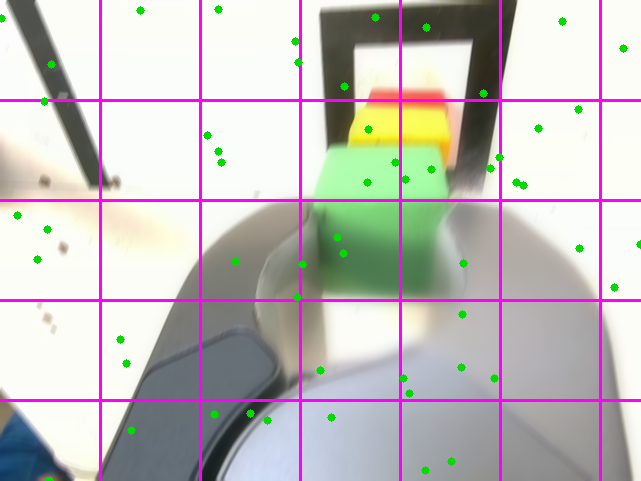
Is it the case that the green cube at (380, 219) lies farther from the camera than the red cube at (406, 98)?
nope
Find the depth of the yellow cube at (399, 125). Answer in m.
0.166 meters
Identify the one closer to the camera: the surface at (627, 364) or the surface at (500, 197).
the surface at (500, 197)
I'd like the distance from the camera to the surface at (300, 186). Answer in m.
0.269 meters
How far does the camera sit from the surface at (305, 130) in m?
0.247 meters
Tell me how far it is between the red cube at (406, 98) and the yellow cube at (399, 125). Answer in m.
0.057 meters
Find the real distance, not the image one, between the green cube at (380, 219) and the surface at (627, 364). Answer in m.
0.310 meters
